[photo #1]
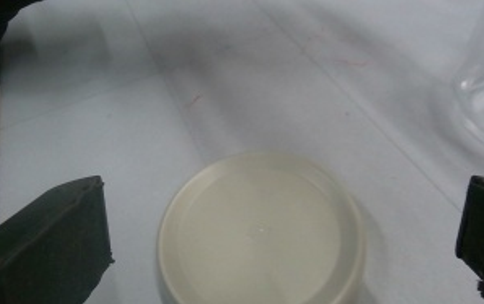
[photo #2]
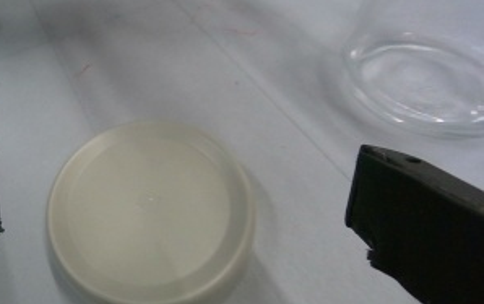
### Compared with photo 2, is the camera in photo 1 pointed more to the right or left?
left

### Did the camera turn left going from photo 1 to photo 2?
no

